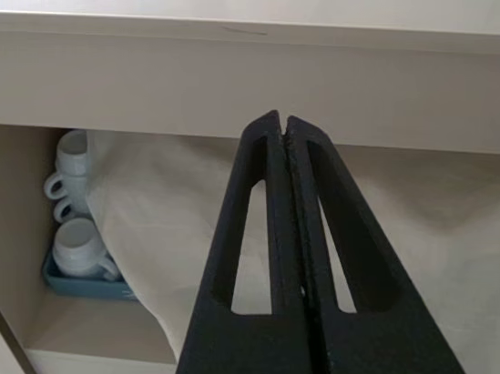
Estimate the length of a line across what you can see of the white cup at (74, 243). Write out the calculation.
Actual span ≈ 7.8 cm
Endpoints: (64, 224), (92, 277)
Span in the image = √((92 − 64)² + (277 − 224)²) = 60 px
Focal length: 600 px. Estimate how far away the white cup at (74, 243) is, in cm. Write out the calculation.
Distance = focal length × actual span ÷ span in the image = 600 × 7.8 ÷ 60 = 78.0 cm
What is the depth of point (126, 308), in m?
0.776
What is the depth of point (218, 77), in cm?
39.9
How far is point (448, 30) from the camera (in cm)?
35.4
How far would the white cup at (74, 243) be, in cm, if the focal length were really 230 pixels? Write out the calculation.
Distance = focal length × actual span ÷ span in the image = 230 × 7.8 ÷ 60 = 29.9 cm
